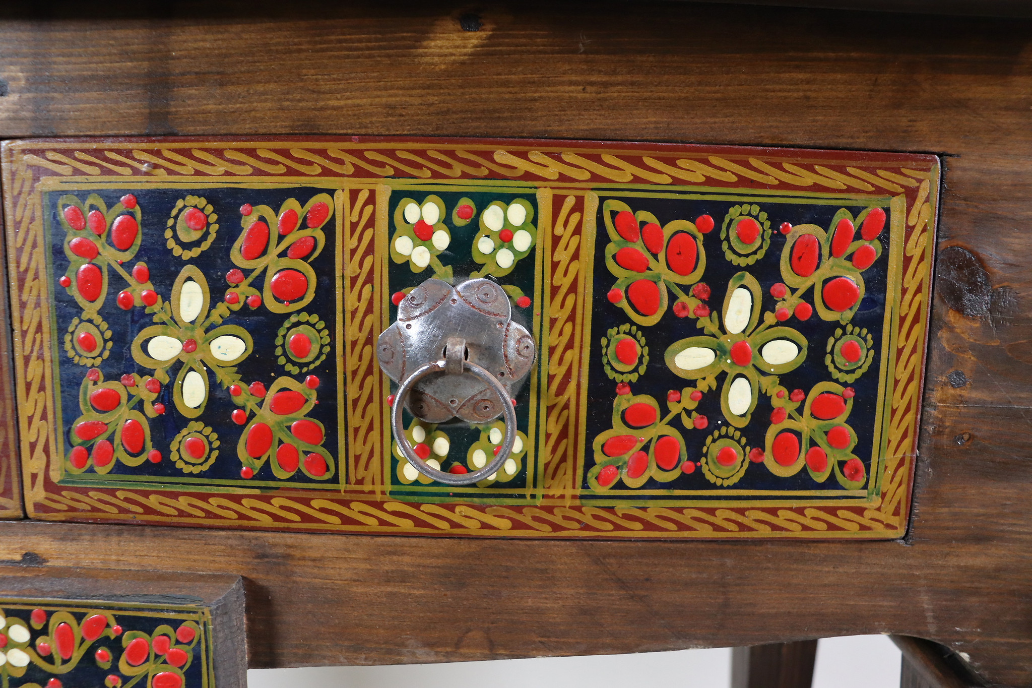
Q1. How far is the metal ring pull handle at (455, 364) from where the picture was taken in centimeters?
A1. 27.1 cm.

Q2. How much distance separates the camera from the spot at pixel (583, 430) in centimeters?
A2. 30.1 cm.

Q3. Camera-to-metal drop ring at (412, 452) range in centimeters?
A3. 27.8 cm.

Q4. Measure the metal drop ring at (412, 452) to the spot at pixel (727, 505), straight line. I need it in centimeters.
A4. 13.8 cm.

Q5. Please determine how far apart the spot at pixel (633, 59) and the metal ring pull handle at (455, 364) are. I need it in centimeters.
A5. 14.3 cm.

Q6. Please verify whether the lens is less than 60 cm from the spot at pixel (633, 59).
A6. Yep.

